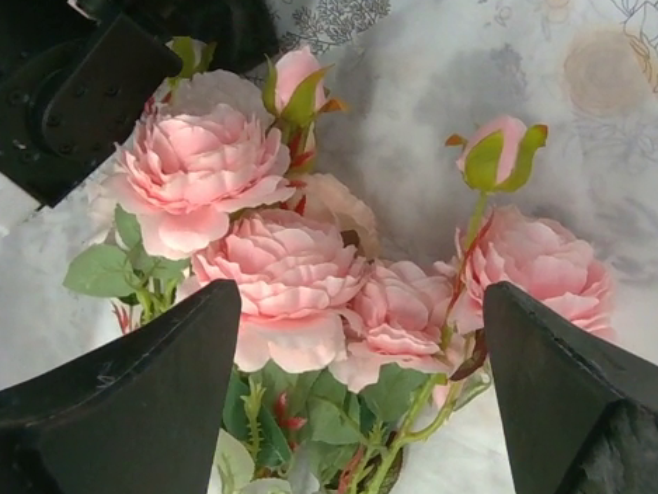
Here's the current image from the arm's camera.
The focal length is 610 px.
Prompt: Between the spot at (x=616, y=48) and the spot at (x=128, y=254), which is at greater depth?
Response: The spot at (x=128, y=254)

Prompt: By what amount is the spot at (x=68, y=170) deeper than the spot at (x=45, y=491)?
Response: 17.8 centimeters

Prompt: Estimate depth: the spot at (x=626, y=128).
Response: 25.4 centimeters

